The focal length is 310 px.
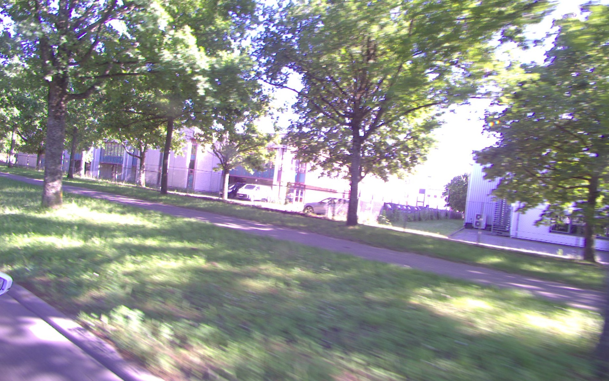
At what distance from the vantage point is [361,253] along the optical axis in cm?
791

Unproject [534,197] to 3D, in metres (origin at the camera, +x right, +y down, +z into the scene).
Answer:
(9.84, -0.06, 13.47)

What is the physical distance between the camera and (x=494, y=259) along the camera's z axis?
29.0 feet

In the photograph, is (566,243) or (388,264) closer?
(388,264)

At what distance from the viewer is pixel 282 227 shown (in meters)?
11.2

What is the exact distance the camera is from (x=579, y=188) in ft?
40.1

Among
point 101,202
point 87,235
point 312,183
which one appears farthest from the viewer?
point 312,183

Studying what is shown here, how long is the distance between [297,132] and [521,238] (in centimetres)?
2031

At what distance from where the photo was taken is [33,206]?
874cm

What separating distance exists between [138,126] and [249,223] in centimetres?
1435

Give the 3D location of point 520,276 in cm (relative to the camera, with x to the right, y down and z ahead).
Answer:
(521, 179, 759)

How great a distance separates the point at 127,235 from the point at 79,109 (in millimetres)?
21870

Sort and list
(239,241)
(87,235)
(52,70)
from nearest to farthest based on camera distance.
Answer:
(87,235), (239,241), (52,70)

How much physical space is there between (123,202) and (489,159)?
52.2ft

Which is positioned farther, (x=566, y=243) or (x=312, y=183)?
(x=312, y=183)

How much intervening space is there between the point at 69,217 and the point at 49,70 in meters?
3.75

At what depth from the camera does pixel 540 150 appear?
12.4 m

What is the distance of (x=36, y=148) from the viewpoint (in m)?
33.6

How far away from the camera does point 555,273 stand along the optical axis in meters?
7.79

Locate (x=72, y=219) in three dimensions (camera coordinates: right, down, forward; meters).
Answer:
(-6.15, 0.51, 8.24)

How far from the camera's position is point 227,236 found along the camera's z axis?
7957 mm

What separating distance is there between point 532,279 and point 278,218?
913cm

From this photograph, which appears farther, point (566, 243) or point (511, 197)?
point (566, 243)
